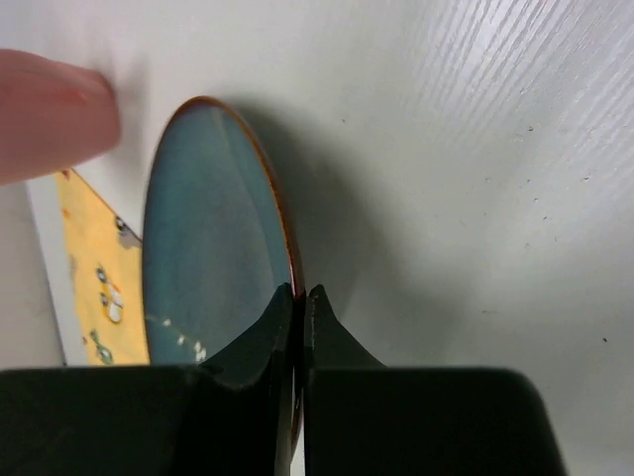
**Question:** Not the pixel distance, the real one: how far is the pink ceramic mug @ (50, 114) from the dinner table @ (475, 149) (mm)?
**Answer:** About 260 millimeters

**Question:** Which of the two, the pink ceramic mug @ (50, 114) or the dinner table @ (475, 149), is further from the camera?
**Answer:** The pink ceramic mug

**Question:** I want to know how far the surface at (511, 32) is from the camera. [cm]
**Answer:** About 11 centimeters

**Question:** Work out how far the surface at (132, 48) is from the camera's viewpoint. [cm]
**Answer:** About 24 centimeters

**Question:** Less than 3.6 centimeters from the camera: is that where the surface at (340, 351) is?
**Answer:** Nope

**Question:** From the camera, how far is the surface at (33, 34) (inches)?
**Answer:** About 13 inches

